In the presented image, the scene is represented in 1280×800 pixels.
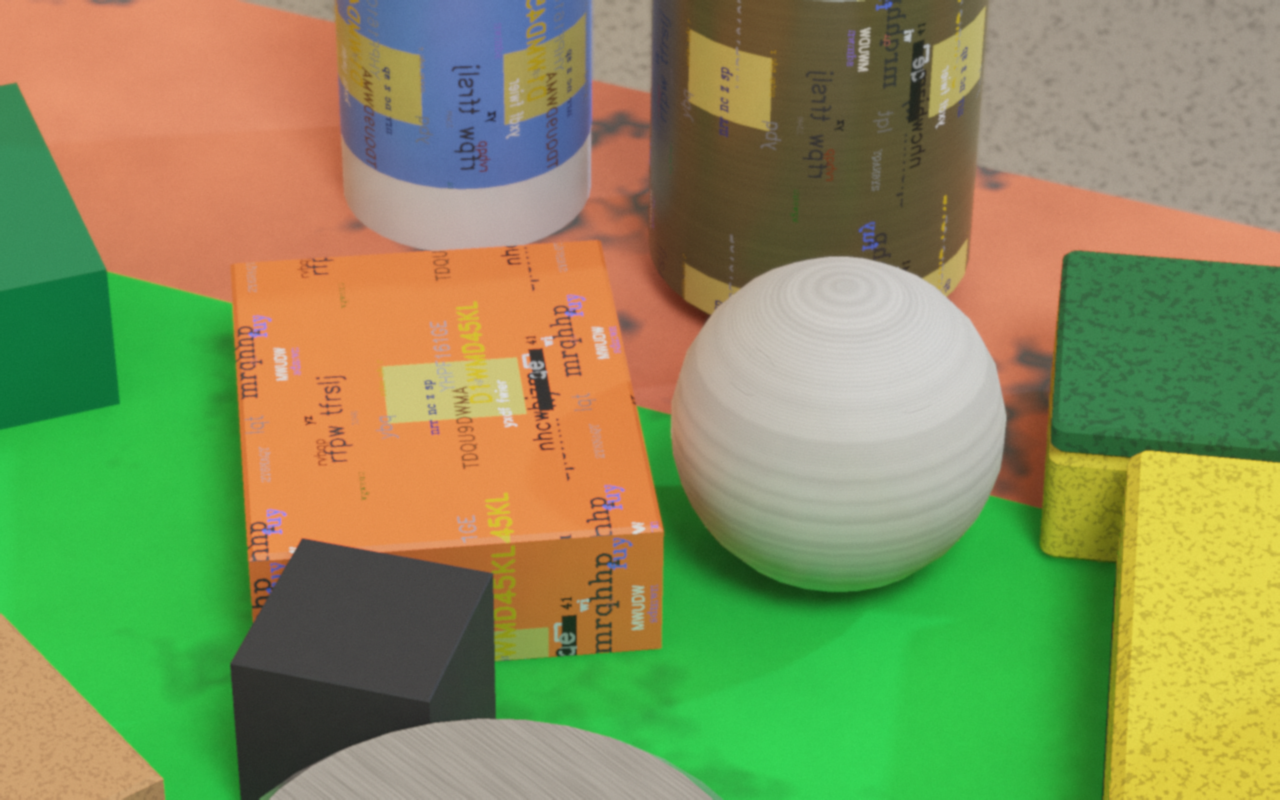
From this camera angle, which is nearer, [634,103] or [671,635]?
[671,635]

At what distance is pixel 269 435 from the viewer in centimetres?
59.5

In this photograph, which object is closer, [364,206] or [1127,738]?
[1127,738]

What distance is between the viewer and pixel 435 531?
57.5 centimetres

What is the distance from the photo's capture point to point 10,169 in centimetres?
65.5

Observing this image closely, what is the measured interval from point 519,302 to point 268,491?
6.9cm

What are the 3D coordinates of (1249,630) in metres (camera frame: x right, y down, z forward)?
(0.096, 0.036, 0.551)

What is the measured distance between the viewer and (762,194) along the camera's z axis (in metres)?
0.643

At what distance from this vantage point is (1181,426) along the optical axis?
595mm

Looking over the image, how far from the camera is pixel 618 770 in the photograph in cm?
51.6

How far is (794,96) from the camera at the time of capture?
62.9 cm

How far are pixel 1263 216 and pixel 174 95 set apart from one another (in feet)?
4.485

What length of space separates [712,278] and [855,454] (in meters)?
0.099

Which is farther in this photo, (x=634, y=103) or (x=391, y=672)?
(x=634, y=103)

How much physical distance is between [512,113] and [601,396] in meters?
0.090

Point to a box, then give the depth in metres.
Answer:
[455,432], 0.596 metres

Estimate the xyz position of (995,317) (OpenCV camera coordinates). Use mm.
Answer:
(68, -16, 675)

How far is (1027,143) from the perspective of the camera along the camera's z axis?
2087 mm
